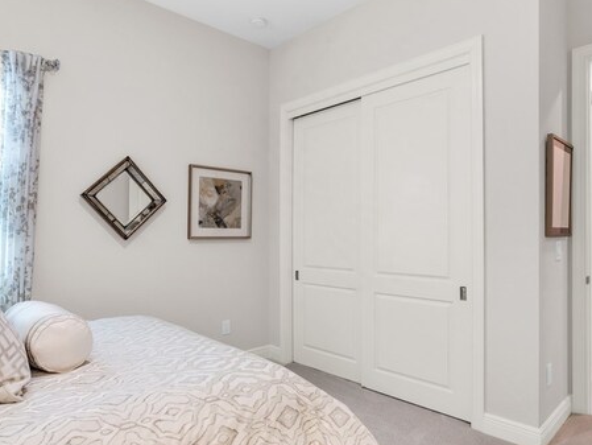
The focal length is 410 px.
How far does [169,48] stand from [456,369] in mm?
3118

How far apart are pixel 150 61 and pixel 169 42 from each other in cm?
24

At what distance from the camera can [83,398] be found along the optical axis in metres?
1.27

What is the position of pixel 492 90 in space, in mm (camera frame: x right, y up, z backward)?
(1162, 777, -2415)

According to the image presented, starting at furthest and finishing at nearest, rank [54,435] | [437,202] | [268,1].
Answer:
[268,1] > [437,202] > [54,435]

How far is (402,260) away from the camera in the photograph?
2884 millimetres

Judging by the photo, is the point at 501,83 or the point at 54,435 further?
the point at 501,83

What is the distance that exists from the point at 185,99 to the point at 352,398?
262 centimetres

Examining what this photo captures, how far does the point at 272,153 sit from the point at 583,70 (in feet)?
8.08

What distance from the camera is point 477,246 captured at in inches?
96.1

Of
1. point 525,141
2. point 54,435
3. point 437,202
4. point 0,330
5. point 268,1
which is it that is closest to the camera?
point 54,435

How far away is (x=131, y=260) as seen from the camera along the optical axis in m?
3.07

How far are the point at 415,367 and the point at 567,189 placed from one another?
59.6 inches

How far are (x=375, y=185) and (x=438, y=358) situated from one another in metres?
1.28

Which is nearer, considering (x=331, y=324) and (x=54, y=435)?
(x=54, y=435)

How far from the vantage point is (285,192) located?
12.4 ft

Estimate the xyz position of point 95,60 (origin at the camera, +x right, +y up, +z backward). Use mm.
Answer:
(-1369, 1110, -2933)

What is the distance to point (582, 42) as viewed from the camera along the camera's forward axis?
263cm

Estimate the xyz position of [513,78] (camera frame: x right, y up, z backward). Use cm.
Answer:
(124, 82, -233)

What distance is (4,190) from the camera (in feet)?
8.19

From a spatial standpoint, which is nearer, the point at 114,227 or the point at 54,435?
the point at 54,435

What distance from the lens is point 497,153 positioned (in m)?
2.39

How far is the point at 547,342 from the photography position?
2311 millimetres
